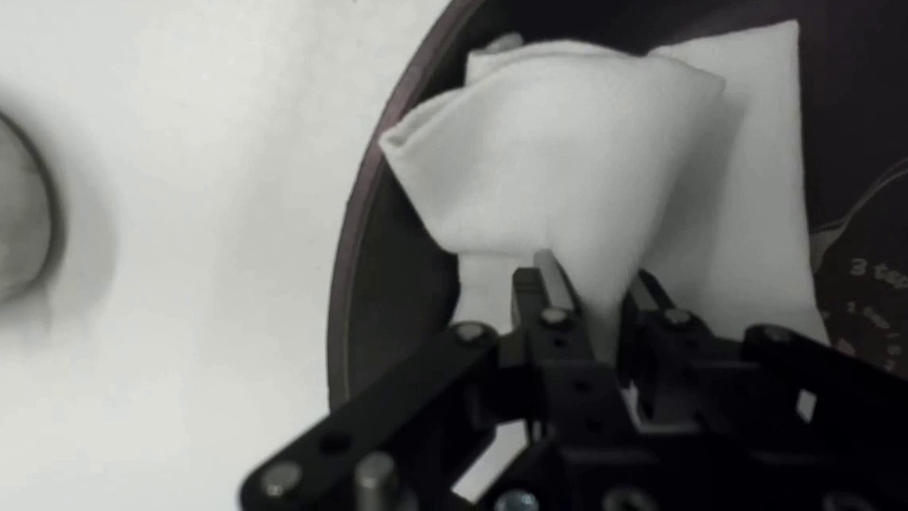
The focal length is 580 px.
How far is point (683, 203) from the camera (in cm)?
16.2
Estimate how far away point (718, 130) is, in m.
0.16
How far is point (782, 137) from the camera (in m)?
0.16
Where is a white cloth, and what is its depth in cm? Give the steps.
Pixel: (595, 155)
Edges: (417, 210), (800, 176)
Size in the image = √((800 - 417)² + (210 - 176)²) = 385 px
Real size ≈ 10.6 cm
Distance = focal length × real size / size in the image = 580 × 10.6 / 385 = 16.0 cm
